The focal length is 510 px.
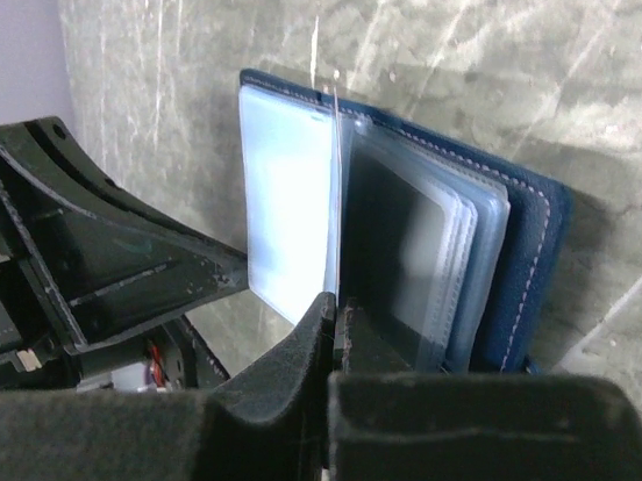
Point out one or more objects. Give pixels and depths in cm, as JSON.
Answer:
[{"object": "pale blue-white panel", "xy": [287, 214], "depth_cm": 19.7}]

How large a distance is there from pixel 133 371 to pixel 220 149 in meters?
0.25

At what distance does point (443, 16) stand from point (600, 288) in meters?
0.08

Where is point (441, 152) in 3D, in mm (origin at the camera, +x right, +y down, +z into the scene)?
(32, -23, 130)

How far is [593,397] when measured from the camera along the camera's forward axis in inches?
1.29

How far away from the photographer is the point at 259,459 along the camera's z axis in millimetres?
50

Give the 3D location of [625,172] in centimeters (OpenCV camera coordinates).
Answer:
(6.2, -1.4, 9.8)

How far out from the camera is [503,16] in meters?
0.12

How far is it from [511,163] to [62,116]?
2.019ft

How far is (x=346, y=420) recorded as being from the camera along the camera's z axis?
1.29 inches

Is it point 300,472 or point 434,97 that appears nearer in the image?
point 300,472

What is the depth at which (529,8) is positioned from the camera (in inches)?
4.30

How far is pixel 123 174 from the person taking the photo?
18.07 inches

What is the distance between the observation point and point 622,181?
9.9 cm

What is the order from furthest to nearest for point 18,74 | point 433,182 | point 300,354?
point 18,74 > point 433,182 > point 300,354

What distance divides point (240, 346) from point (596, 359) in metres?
0.23

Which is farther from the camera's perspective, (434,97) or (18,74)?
(18,74)

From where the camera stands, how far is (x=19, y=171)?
0.21 meters
